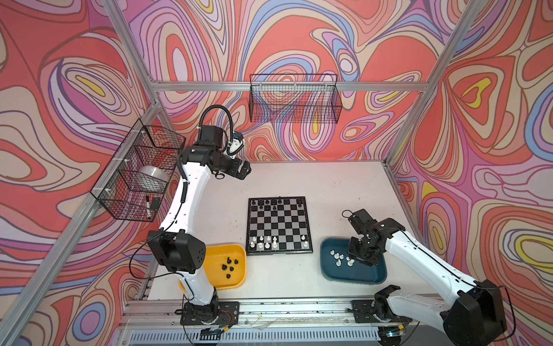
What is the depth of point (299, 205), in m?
1.020
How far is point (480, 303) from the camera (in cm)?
44.4
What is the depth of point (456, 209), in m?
0.791
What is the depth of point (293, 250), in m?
0.883
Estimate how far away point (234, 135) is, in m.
0.703
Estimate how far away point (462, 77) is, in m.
0.774
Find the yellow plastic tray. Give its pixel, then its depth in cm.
(225, 265), 85.0 cm
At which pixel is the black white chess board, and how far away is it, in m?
(276, 225), 0.956 m
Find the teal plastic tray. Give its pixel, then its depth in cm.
(336, 267), 85.7 cm
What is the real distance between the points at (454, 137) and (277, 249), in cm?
82.2
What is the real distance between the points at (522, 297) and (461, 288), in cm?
36.5
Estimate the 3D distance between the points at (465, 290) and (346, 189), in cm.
72.3
